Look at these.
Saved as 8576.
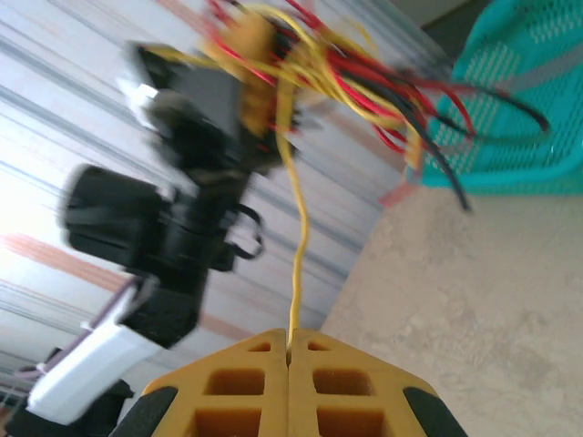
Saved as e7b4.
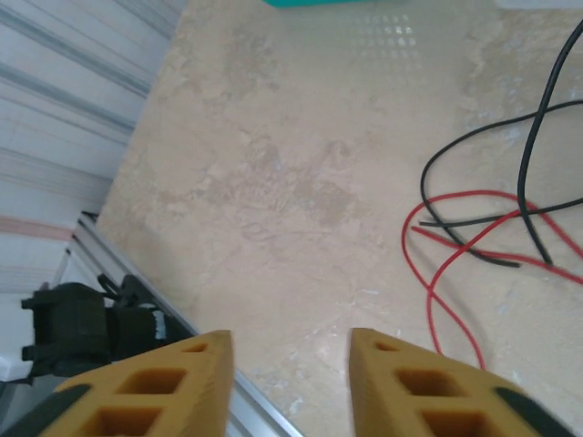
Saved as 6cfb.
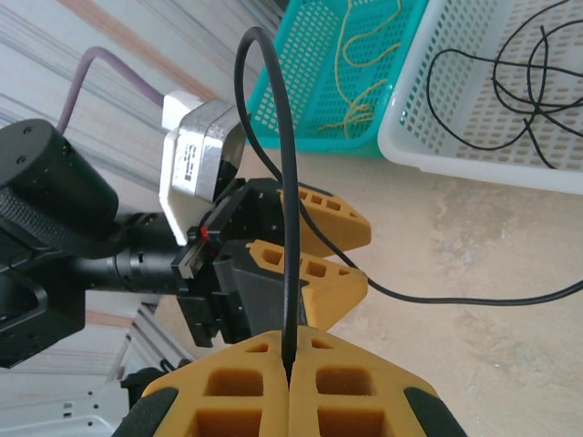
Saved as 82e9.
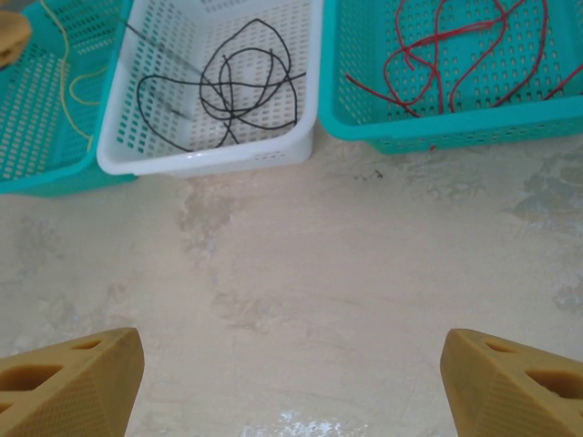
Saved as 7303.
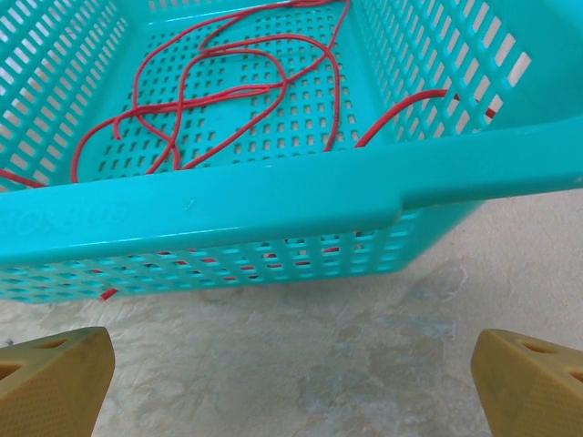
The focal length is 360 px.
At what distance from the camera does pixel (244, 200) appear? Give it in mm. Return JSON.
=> {"estimate_mm": 63}
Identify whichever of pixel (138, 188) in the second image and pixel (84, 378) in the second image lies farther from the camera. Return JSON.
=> {"estimate": "pixel (138, 188) in the second image"}
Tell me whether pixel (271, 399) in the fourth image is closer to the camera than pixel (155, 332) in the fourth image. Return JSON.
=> {"estimate": true}
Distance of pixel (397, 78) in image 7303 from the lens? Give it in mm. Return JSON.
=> {"estimate_mm": 207}
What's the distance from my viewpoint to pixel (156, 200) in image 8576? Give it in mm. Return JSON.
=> {"estimate_mm": 281}
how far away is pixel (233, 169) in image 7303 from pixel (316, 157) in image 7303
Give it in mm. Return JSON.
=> {"estimate_mm": 15}
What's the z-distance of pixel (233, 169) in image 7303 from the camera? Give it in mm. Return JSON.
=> {"estimate_mm": 65}
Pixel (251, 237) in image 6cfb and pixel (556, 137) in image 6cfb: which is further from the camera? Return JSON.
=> {"estimate": "pixel (556, 137) in image 6cfb"}
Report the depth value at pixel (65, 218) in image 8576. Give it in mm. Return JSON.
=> {"estimate_mm": 264}
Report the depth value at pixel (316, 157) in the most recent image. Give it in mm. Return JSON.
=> {"estimate_mm": 64}
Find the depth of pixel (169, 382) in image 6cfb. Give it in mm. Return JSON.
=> {"estimate_mm": 66}
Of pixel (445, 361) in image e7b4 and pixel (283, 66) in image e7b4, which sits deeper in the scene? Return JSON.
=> {"estimate": "pixel (283, 66) in image e7b4"}
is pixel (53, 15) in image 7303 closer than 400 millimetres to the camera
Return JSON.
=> {"estimate": true}
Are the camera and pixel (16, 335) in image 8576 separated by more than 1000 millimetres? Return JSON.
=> {"estimate": false}
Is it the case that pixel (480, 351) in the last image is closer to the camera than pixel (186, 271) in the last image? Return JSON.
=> {"estimate": true}
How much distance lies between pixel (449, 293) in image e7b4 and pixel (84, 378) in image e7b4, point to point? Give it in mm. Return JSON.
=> {"estimate_mm": 262}
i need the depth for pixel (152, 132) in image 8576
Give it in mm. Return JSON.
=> {"estimate_mm": 244}
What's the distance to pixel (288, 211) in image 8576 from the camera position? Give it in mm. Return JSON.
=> {"estimate_mm": 792}
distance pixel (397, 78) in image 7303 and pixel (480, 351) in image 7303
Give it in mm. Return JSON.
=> {"estimate_mm": 163}
